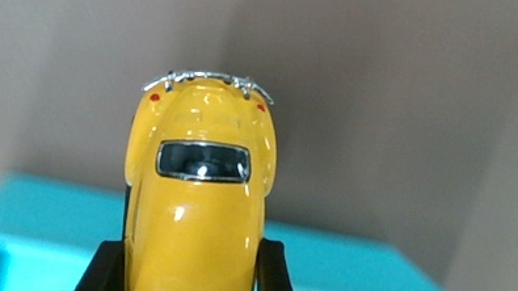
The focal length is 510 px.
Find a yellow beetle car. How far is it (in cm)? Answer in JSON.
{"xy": [201, 147], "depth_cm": 14.5}
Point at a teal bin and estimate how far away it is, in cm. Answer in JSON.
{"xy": [24, 243], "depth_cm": 24.1}
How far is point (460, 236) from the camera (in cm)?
39.8
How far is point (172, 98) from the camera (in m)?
0.16
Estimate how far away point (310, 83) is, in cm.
35.9
